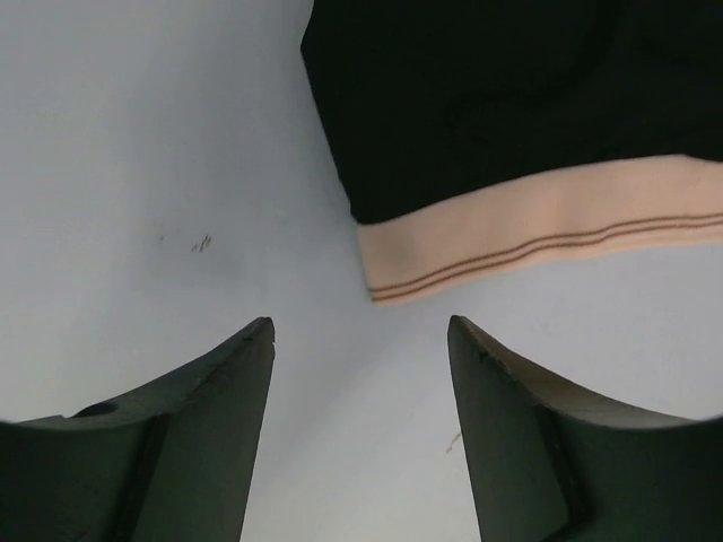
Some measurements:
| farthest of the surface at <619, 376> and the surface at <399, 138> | surface at <619, 376> |
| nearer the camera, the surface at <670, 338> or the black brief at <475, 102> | black brief at <475, 102> |
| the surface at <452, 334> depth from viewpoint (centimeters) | 14 |
